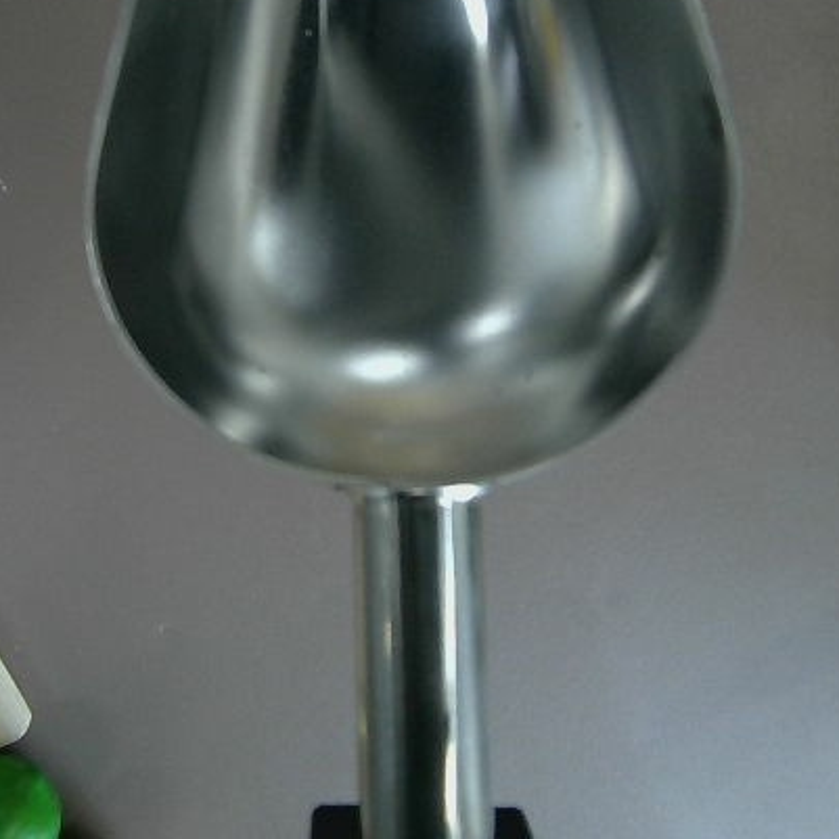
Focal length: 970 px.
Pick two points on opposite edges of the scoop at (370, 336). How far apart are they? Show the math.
True size ~ 9.4 cm
Edge pixels: (128, 336), (689, 336)
Size in pixels = 689 - 128 = 561 px
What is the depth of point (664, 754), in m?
0.442
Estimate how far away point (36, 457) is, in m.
0.387
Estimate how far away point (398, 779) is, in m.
0.111
